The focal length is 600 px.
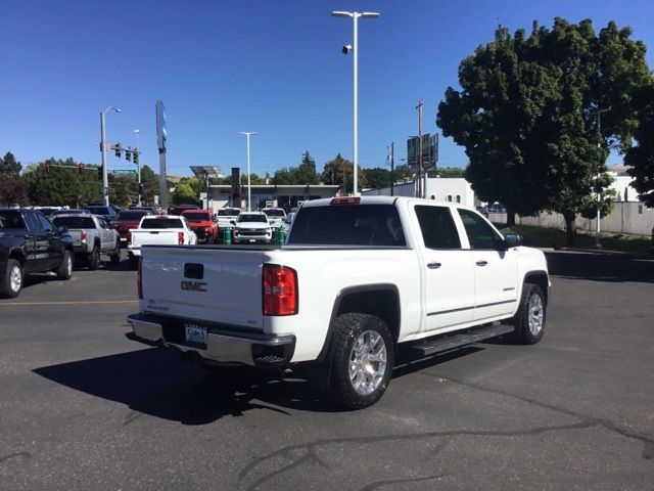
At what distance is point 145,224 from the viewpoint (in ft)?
63.5

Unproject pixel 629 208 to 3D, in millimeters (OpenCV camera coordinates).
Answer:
(16839, -2073, 33594)

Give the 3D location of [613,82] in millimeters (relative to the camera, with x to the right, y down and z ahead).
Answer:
(14486, -8237, 30547)

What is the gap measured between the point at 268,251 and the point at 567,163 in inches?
1086

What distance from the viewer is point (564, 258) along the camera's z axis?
23984 millimetres

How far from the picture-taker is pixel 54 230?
14789 millimetres

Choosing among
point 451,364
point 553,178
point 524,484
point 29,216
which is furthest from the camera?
point 553,178

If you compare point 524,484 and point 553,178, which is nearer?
point 524,484

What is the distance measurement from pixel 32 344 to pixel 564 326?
794 centimetres

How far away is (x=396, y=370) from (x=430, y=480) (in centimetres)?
276

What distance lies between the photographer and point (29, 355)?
750 cm

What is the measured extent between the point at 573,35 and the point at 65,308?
2869 centimetres

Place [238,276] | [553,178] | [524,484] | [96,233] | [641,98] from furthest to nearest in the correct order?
1. [553,178]
2. [641,98]
3. [96,233]
4. [238,276]
5. [524,484]

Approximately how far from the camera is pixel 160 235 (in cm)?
1794

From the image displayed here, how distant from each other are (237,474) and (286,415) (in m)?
1.20

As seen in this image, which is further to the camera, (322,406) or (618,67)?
(618,67)

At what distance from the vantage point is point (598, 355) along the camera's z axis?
767 cm

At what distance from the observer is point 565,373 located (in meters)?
6.74

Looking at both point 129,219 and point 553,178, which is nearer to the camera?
point 129,219

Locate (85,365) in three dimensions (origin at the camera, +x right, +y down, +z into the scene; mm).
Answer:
(-2802, 1392, 7008)

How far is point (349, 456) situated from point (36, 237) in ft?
37.6

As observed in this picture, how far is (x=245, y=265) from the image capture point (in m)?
4.90

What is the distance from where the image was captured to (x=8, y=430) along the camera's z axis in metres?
4.96
